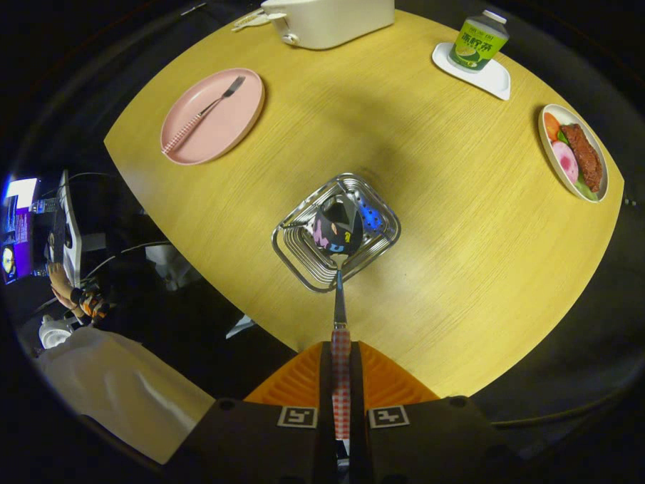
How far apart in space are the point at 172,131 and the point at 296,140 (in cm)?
25.0

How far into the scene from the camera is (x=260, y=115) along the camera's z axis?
0.952 ft

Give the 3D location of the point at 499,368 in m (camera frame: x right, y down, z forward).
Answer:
(0.294, 0.243, 0.251)

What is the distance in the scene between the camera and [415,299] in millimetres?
276

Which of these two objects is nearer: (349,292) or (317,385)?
(317,385)

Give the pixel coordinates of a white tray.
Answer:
(493, 80)

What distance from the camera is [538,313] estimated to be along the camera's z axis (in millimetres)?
232

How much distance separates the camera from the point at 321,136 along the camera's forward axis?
27.7 cm

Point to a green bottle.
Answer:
(479,41)

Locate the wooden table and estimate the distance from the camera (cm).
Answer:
[452, 224], 25.6 cm

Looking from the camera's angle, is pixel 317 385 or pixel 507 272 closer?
pixel 317 385

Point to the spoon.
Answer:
(338, 288)

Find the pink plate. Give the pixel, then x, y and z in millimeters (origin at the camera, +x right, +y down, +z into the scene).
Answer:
(212, 117), at (-185, -234, 298)

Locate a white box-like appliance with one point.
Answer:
(331, 16)

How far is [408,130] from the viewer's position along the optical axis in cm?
25.3

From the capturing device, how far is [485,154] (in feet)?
0.77

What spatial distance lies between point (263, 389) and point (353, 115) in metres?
0.33

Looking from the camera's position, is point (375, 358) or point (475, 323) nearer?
point (375, 358)

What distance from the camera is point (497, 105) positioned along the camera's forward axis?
21.3cm

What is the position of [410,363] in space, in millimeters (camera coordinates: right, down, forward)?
(127, 207, 284)

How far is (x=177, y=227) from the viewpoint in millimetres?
336

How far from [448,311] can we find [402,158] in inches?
9.31

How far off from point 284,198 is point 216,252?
0.14 metres
